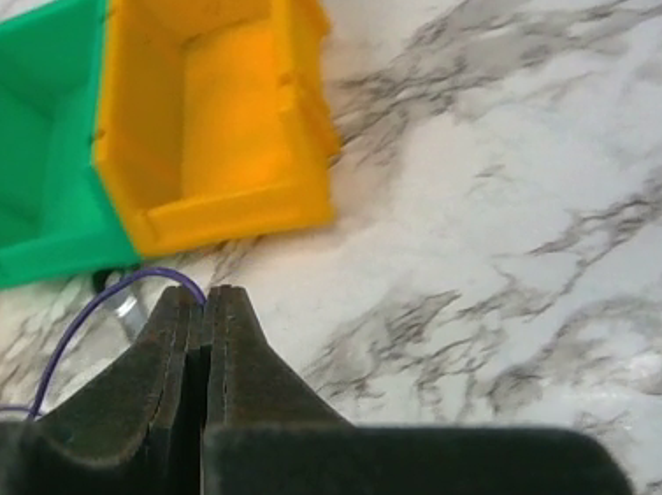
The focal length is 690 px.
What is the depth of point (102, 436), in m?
0.072
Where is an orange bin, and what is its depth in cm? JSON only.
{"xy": [218, 144], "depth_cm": 44.7}
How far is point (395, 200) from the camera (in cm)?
37.8
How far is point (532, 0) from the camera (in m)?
0.385
